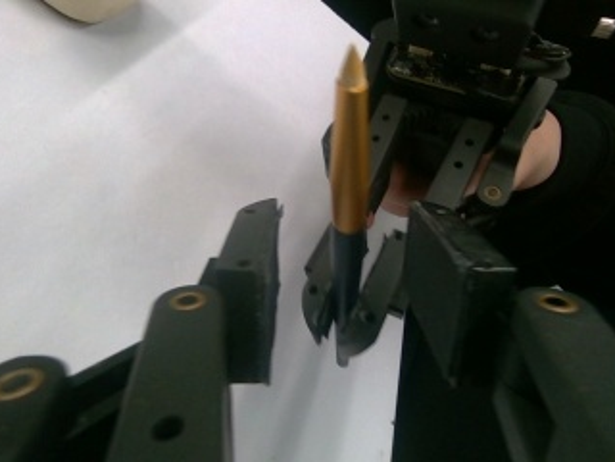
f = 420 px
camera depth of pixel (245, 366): 7.9 centimeters.
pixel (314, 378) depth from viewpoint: 21.7 centimeters.
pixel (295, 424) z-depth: 19.9 centimeters.
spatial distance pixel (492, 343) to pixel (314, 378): 15.4 centimeters.
